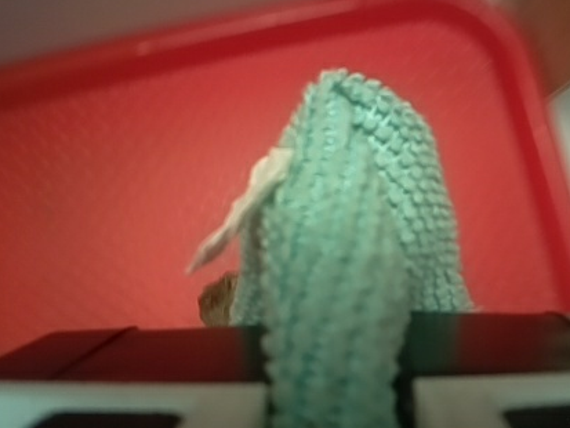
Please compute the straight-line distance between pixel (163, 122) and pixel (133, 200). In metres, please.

0.043

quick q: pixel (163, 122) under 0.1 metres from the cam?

no

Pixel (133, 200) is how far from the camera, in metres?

0.231

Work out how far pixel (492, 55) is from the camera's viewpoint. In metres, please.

0.228

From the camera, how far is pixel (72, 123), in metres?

0.238

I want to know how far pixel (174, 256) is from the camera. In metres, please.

0.227

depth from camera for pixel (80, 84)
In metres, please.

0.238

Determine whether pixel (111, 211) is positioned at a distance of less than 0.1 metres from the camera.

no

